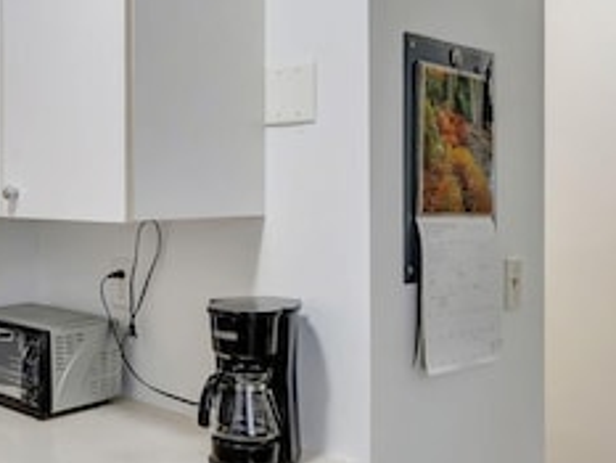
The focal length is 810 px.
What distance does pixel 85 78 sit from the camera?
1444 mm

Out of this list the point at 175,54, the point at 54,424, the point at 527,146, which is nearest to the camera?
the point at 175,54

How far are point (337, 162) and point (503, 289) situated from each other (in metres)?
0.62

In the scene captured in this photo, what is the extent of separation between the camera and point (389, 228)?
5.33 ft

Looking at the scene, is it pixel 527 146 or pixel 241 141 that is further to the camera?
pixel 527 146

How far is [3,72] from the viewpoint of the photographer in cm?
161

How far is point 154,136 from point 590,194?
2119mm

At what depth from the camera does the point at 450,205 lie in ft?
5.94

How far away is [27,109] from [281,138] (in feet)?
1.71

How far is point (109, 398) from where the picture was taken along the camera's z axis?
1947 mm

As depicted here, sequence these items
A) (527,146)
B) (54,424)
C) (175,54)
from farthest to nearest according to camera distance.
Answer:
(527,146) → (54,424) → (175,54)

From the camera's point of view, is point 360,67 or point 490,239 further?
point 490,239

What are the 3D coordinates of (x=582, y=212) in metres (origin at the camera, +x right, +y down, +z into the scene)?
(0.94, -0.08, 3.17)

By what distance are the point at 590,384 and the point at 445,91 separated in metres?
1.76

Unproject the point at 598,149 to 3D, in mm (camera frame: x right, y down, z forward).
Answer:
(987, -303, 3121)

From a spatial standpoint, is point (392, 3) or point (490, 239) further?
point (490, 239)

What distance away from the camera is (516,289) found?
2071mm

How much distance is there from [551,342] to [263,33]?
2.04 m

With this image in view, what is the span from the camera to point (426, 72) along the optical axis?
5.63 feet

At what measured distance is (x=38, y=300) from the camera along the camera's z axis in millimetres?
2204

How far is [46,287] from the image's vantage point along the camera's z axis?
2.20 metres

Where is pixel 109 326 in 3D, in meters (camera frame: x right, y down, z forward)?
(-0.49, 0.23, 1.94)

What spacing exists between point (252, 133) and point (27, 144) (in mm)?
460
